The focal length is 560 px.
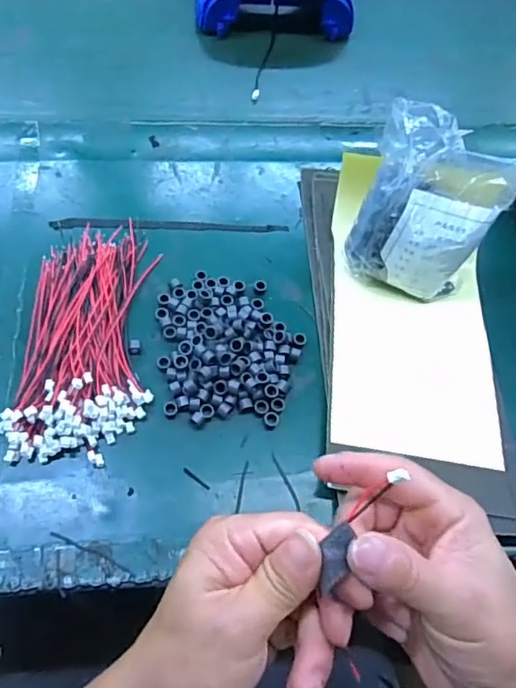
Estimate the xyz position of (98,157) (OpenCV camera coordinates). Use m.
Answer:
(-0.145, -0.170, 0.487)

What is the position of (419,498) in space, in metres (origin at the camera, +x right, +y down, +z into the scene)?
(0.076, 0.073, 0.284)

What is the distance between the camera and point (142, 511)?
363mm

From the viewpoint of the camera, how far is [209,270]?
1.486 feet

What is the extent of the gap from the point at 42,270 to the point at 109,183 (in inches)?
4.14

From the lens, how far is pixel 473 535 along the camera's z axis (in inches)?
10.94

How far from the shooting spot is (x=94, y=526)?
353 mm

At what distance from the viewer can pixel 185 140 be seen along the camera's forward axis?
511mm

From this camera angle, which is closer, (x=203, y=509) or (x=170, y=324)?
(x=203, y=509)

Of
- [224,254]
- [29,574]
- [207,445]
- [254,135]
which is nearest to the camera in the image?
[29,574]

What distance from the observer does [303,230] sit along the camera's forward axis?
0.483m

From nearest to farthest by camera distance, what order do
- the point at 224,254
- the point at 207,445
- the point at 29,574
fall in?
the point at 29,574
the point at 207,445
the point at 224,254

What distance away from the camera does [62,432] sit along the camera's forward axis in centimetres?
36.4

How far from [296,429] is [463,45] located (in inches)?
20.83

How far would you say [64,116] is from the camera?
50.6 cm

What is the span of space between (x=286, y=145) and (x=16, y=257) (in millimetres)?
272

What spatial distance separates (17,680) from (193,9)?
67.9 centimetres

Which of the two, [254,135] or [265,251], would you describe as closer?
[265,251]

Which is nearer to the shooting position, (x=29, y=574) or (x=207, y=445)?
(x=29, y=574)

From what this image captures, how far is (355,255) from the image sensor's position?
0.446 metres

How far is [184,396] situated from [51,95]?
0.340m

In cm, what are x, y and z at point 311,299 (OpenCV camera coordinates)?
(4.2, -3.7, 45.2)

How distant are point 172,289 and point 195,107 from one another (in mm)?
216
